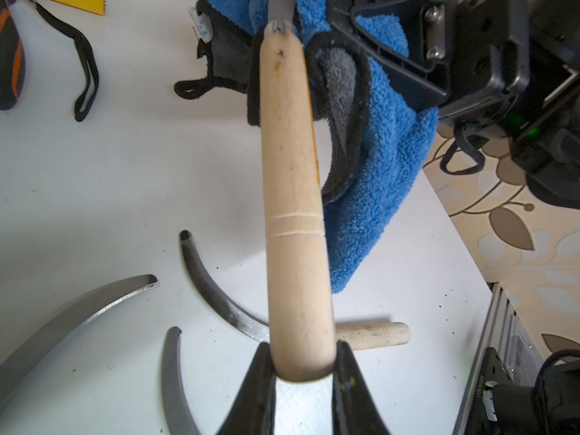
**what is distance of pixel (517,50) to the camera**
0.119 m.

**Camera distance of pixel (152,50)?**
0.271 m.

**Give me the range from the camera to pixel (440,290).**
0.408 m.

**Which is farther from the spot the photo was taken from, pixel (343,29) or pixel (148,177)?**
Pixel (148,177).

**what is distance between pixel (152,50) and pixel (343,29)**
0.249 m.

